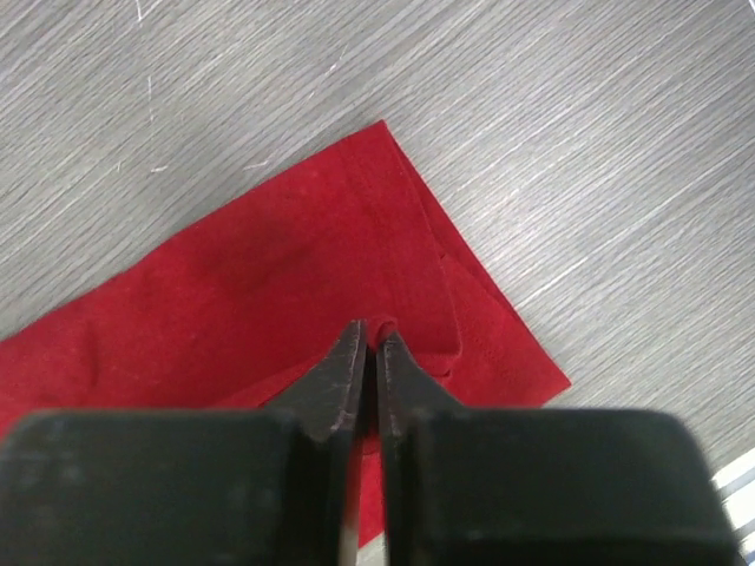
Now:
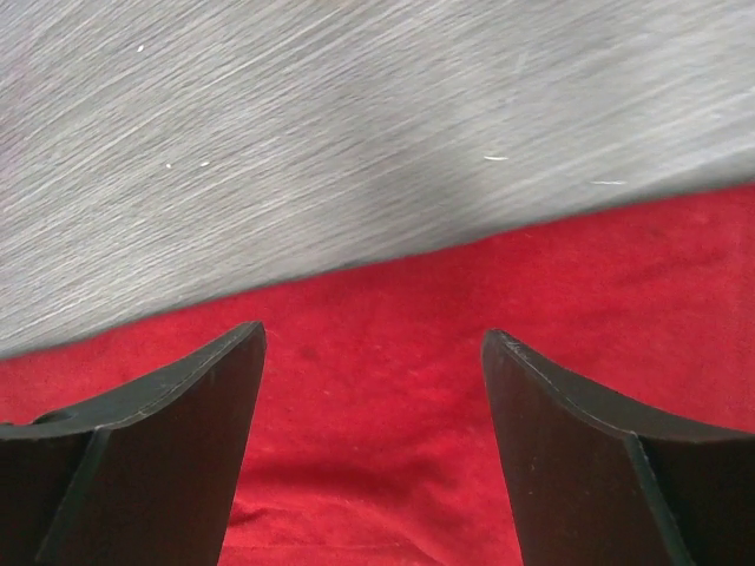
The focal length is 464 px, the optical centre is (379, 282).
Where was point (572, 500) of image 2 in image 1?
on the gripper
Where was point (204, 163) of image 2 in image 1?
out of view
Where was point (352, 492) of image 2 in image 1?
hidden
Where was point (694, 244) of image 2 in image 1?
[337, 196]
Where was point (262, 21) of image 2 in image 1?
out of view
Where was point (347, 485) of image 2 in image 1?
hidden
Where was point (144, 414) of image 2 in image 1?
on the gripper
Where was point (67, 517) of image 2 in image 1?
on the gripper
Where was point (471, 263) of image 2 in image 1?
[169, 265]
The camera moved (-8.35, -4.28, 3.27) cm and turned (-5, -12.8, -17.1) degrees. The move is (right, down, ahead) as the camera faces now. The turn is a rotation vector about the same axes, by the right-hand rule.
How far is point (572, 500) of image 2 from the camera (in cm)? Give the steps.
Match in image 1: it moves with the camera, so can't triangulate
Depth ≈ 8.0 cm
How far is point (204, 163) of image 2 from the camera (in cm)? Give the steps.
Match in image 1: out of view, so can't triangulate
Depth ≈ 23.3 cm
